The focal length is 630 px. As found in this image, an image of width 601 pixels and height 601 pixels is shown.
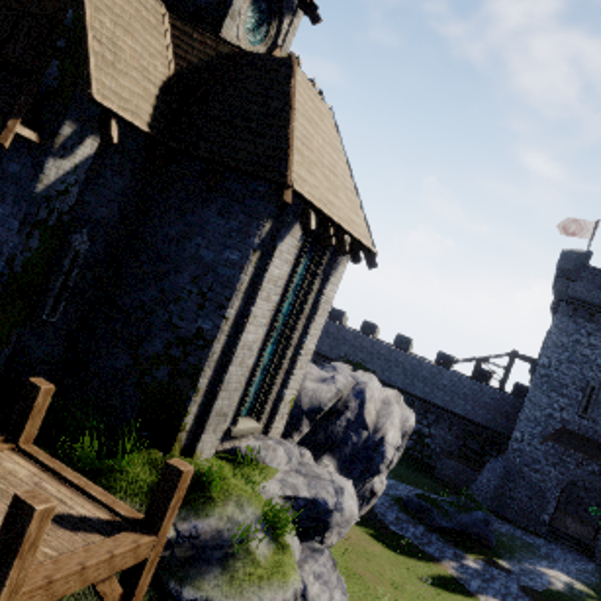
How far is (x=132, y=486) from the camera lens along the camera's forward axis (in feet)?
36.1

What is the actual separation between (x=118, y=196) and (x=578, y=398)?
34.9m

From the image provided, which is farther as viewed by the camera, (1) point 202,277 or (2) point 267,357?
(2) point 267,357

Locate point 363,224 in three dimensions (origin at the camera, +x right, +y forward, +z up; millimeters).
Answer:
(1759, 17630, 2230)

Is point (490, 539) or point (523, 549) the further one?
point (523, 549)

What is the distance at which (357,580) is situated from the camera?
20.4 meters

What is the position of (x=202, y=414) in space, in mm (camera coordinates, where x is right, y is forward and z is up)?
(-2024, 13117, -2267)

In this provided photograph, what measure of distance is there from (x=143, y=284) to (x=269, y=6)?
29.5 ft

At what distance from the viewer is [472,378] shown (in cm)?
4586

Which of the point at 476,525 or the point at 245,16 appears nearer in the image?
the point at 245,16

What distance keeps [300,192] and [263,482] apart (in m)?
6.60

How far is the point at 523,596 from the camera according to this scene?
26705 millimetres

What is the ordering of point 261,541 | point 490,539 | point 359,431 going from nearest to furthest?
point 261,541 < point 359,431 < point 490,539

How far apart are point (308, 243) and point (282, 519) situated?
5994mm

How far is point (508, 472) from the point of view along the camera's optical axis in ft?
133

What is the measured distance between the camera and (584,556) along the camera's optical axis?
1512 inches

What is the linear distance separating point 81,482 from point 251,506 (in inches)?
125

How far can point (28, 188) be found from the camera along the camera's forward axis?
1072 cm

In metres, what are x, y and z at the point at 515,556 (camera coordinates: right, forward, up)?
(10.36, 31.71, -12.18)

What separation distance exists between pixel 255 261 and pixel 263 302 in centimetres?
103

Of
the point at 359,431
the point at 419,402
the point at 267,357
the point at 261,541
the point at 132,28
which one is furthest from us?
the point at 419,402

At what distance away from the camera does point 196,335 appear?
1271 centimetres

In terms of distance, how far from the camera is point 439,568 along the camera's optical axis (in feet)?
85.5
